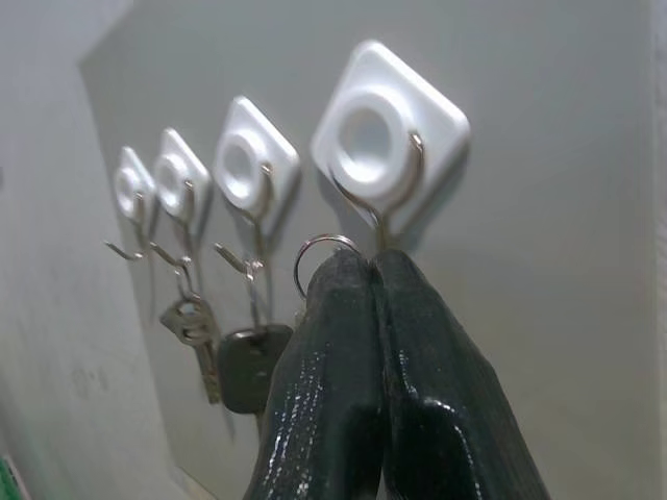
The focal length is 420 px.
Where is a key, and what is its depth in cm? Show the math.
Pixel: (251, 351)
Edges: (230, 410), (260, 326)
Apparent size = sqrt((260 - 230)^2 + (410 - 326)^2) = 89 px
Physical size: about 3.3 cm
Depth = focal length * physical size / apparent size = 420 * 3.3 / 89 = 15.6 cm
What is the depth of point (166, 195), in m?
0.20
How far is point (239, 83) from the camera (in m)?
0.16
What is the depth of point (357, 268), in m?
0.09
